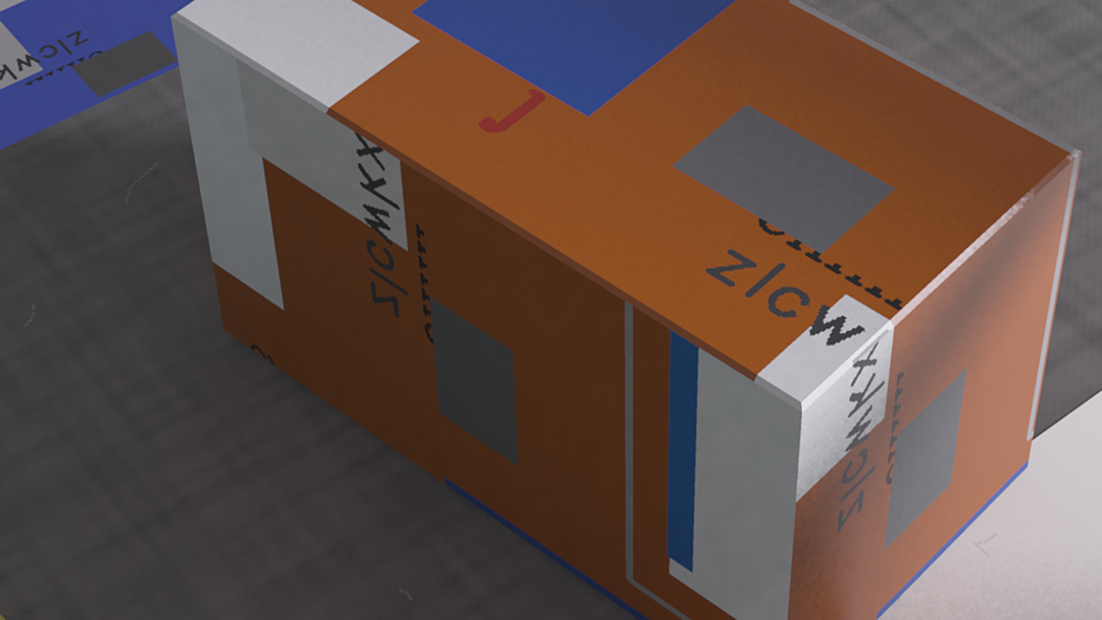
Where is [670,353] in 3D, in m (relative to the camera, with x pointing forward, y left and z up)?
(0.379, -0.017, -0.006)

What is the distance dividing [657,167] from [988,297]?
5.4 cm

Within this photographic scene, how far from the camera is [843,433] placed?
380 mm

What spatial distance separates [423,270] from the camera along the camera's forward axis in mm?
416

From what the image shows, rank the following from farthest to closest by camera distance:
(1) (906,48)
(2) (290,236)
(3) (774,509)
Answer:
(1) (906,48) > (2) (290,236) > (3) (774,509)

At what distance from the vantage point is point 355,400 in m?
0.46

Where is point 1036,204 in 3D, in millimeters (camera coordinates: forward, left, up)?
(394, -73, 16)

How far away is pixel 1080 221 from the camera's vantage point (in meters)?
0.49

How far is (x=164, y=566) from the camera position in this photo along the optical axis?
0.45m

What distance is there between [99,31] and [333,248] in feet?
3.62

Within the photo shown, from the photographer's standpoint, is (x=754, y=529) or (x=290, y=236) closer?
(x=754, y=529)

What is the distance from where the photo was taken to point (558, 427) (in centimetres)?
41.5

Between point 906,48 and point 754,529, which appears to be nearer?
point 754,529

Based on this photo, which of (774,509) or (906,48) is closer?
(774,509)

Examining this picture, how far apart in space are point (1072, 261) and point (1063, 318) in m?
0.01

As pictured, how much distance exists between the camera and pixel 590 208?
15.41 inches

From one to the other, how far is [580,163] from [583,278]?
23mm

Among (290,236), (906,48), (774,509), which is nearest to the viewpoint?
(774,509)

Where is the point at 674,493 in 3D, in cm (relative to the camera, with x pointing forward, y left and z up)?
(40.1, -1.9, -2.8)

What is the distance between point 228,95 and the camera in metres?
0.43

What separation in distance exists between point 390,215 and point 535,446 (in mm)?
45

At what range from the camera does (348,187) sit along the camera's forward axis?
1.368 feet

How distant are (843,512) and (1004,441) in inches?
2.06
